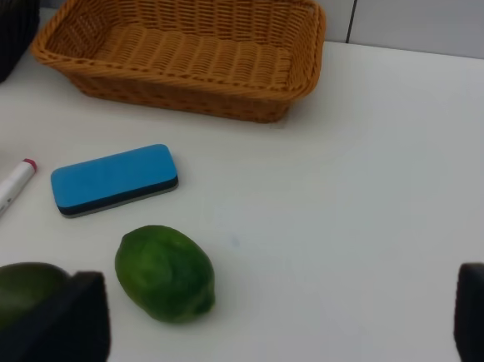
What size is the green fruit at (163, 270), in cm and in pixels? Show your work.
True size ≈ 8.4 cm
Endpoints: (127, 234), (204, 312)
Size in pixels = sqrt((204 - 127)^2 + (312 - 234)^2) = 110 px
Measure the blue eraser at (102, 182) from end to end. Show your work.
True size ≈ 10.7 cm
Endpoints: (54, 195), (174, 165)
Size in pixels = sqrt((174 - 54)^2 + (195 - 165)^2) = 124 px
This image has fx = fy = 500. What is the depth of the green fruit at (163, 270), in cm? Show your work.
Depth = focal length * true size / size in pixels = 500 * 8.4 / 110 = 38.2 cm
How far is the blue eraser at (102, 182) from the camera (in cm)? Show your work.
Depth = focal length * true size / size in pixels = 500 * 10.7 / 124 = 43.1 cm
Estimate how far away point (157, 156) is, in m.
0.481
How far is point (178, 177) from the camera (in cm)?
48.8
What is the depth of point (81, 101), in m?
0.552
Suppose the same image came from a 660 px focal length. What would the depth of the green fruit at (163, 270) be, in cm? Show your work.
Depth = focal length * true size / size in pixels = 660 * 8.4 / 110 = 50.4 cm
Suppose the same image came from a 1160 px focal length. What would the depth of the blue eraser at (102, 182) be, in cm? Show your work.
Depth = focal length * true size / size in pixels = 1160 * 10.7 / 124 = 100.1 cm
